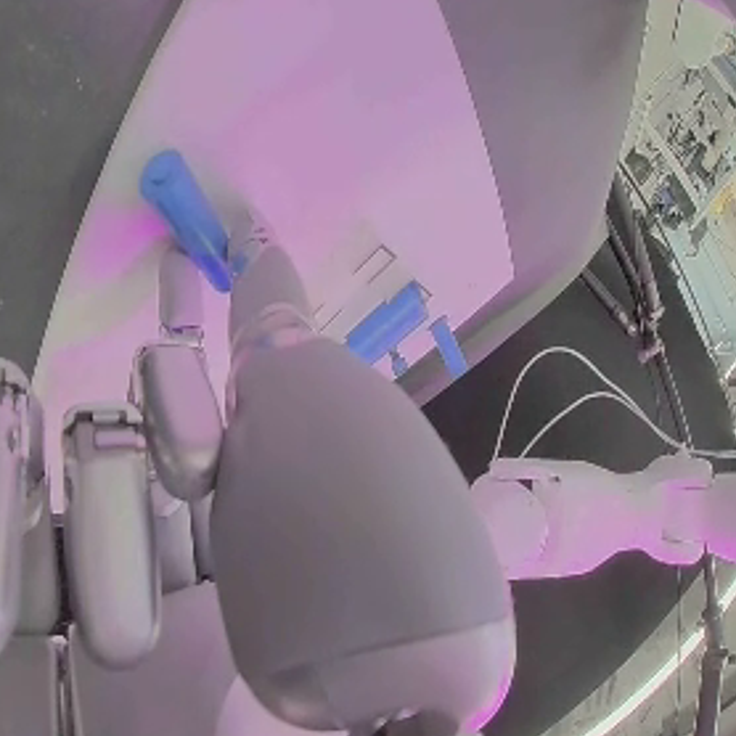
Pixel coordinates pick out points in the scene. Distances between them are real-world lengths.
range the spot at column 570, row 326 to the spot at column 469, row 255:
593 mm
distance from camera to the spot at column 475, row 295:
362 mm
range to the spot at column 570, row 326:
745 mm
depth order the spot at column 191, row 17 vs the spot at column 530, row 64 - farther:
the spot at column 530, row 64
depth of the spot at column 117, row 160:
76 mm
